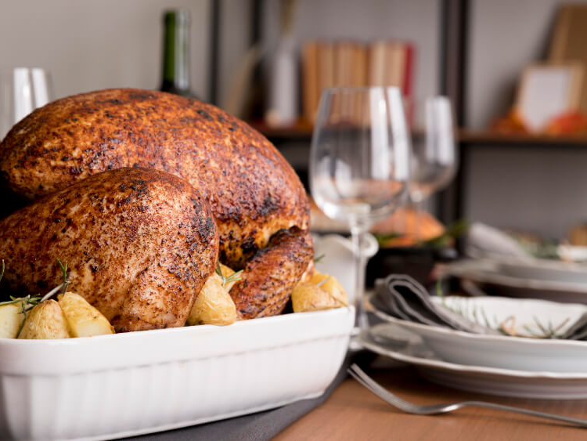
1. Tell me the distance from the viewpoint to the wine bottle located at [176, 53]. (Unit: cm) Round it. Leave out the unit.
150
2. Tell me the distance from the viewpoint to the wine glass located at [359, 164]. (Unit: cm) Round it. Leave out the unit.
109
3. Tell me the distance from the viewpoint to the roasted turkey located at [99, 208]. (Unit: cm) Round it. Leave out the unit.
79
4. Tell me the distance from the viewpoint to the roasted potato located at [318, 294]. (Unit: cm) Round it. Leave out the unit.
86
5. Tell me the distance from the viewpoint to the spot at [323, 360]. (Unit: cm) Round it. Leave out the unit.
87
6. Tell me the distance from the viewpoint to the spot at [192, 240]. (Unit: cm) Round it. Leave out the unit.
80
